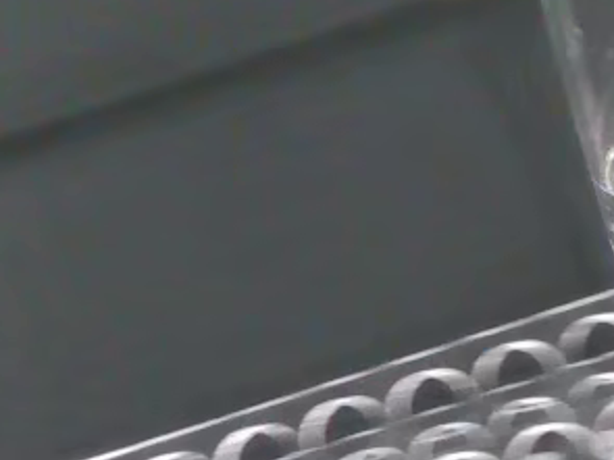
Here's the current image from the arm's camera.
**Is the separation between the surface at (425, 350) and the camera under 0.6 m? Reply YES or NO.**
YES

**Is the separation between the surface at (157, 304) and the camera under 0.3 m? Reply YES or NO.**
NO

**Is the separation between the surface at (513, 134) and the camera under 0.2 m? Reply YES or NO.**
NO

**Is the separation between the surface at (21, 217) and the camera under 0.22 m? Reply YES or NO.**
NO

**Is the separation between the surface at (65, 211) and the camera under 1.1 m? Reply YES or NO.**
YES

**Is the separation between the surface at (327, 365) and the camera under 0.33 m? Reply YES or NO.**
NO

